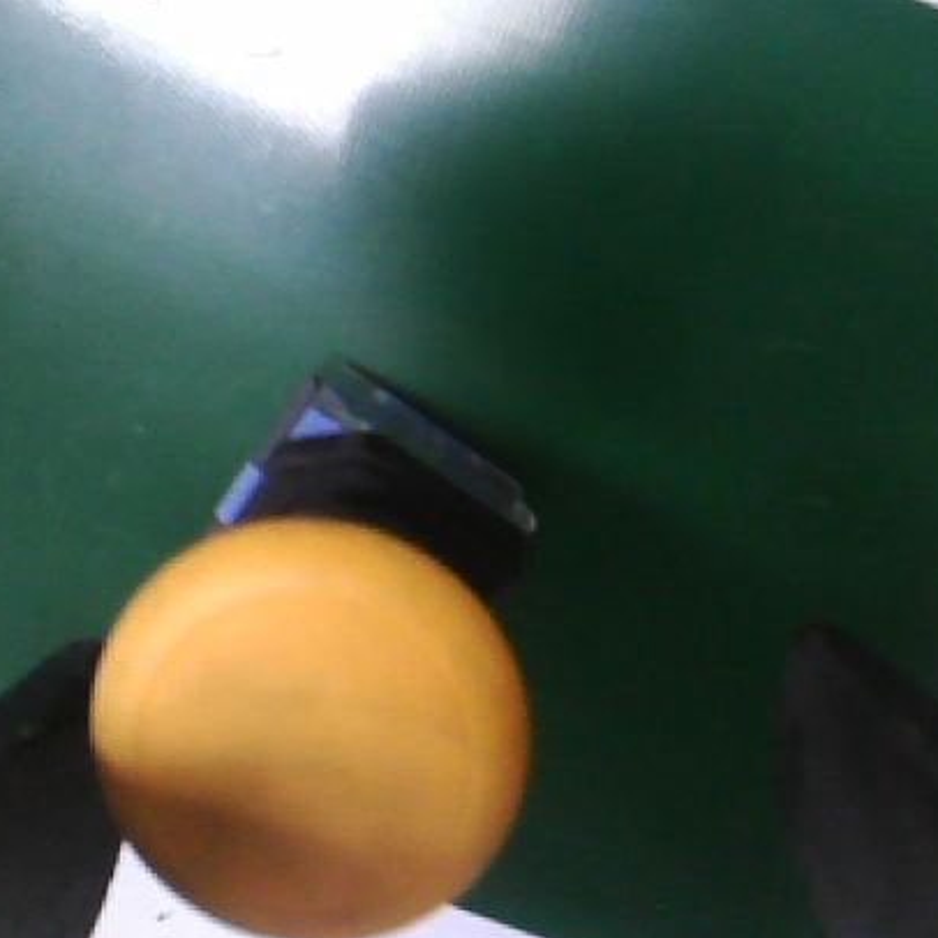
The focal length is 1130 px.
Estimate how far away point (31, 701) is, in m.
0.098
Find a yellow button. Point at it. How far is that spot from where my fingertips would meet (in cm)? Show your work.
Where the fingertips would meet: pixel (474, 724), depth ≈ 11.7 cm
Yellow button: pixel (310, 717), depth ≈ 8.9 cm
Forward = object depth − fingertip depth = 8.9 − 11.7 = -2.8 cm
Right of the fingertips ≈ -1.3 cm
Down from the fingertips ≈ -0.8 cm
Straight-line distance = √(forward² + right² + down²) = √((-2.8)² + (-1.3)² + (-0.8)²) = 3.2 cm
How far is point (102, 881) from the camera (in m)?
0.108
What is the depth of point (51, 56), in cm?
15.9
